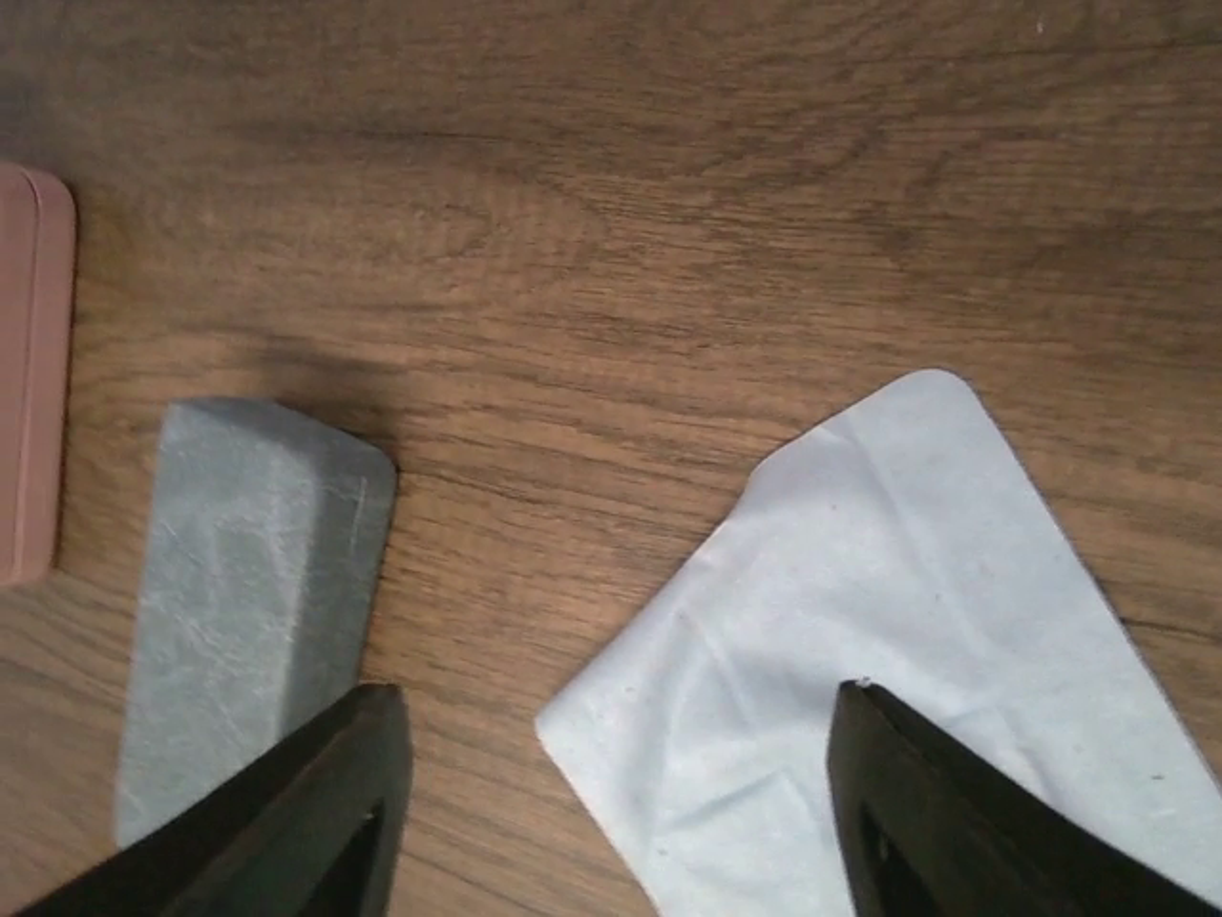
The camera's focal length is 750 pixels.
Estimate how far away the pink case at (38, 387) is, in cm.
29.1
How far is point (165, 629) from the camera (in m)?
0.227
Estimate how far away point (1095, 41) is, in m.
0.144
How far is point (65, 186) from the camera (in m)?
0.283
